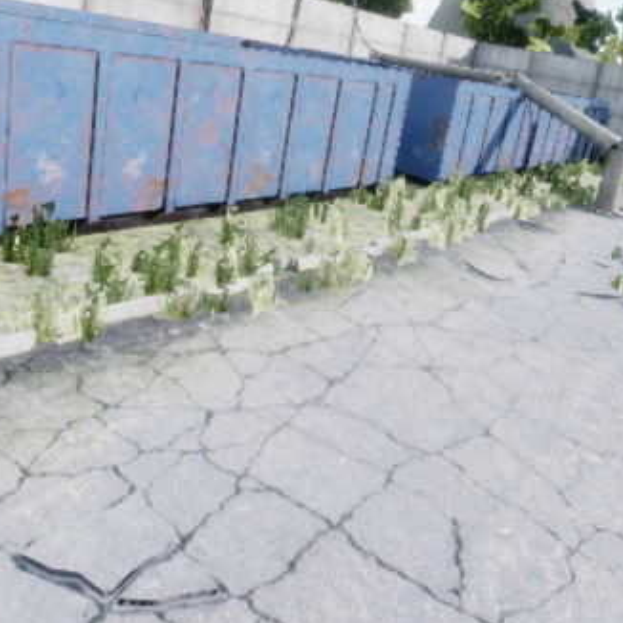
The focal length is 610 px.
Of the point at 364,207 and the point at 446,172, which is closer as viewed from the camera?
the point at 364,207

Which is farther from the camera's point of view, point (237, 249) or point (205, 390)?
point (237, 249)

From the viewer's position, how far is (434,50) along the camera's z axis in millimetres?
22776

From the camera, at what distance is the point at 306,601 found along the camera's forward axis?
325 centimetres

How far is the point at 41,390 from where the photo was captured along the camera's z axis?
175 inches

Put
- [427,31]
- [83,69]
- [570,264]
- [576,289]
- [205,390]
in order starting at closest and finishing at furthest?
[205,390] < [83,69] < [576,289] < [570,264] < [427,31]

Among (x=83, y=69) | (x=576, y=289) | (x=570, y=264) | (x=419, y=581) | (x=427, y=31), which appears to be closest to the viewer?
(x=419, y=581)

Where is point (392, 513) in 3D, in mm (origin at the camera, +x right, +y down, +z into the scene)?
(500, 1155, 3852)

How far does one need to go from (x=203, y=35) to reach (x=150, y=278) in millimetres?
7910

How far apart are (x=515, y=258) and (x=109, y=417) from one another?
6.44 m

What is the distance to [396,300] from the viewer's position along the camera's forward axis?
22.1ft

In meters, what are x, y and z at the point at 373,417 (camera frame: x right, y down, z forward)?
(0.48, 0.75, 4.70)

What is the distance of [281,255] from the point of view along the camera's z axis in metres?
7.50

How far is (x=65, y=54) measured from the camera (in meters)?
5.90

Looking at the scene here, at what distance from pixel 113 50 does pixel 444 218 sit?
5.43 m

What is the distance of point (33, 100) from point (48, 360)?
2.72 m

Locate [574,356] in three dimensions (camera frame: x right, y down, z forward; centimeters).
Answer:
(267, 43, 613)

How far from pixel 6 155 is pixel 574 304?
6516 millimetres

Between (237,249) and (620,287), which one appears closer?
(237,249)

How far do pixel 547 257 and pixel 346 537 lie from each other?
687cm

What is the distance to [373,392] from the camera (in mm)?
5006

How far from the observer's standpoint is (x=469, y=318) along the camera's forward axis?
6611 millimetres

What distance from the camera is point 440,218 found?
955 cm
